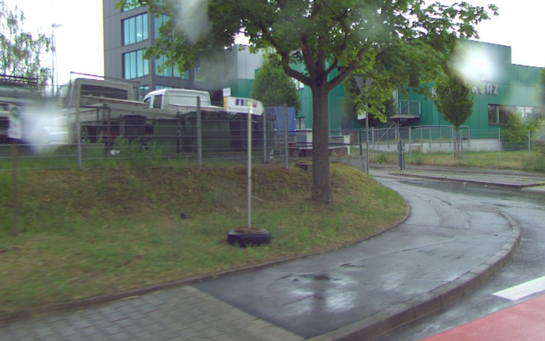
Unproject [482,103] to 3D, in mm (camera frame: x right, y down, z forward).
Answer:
(15553, -4740, 35627)

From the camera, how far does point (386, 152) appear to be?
109ft

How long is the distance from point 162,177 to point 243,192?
1.71 m

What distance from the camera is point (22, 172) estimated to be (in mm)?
8319

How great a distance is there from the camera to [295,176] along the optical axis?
38.6 feet

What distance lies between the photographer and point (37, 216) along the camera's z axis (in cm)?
724

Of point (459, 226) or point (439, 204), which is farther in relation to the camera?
point (439, 204)

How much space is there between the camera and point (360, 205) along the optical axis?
10.2m

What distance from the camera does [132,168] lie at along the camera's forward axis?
9.42m

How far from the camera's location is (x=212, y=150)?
482 inches

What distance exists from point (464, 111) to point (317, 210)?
23.2m

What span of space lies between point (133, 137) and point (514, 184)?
13.3 metres

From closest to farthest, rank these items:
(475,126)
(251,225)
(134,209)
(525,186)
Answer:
(251,225) → (134,209) → (525,186) → (475,126)

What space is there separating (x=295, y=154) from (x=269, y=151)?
1349mm

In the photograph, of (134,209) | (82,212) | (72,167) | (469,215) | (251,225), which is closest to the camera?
(251,225)

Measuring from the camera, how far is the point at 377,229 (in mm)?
8014

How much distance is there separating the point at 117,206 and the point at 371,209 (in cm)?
477

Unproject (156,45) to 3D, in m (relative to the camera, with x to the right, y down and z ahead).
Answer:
(-2.19, -2.29, 9.34)

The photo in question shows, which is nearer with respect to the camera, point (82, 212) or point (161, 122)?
point (82, 212)

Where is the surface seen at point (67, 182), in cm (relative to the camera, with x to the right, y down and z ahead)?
(-337, 19, 820)

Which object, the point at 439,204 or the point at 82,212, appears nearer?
the point at 82,212

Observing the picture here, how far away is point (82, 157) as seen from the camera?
910cm

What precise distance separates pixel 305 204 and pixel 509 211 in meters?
4.49
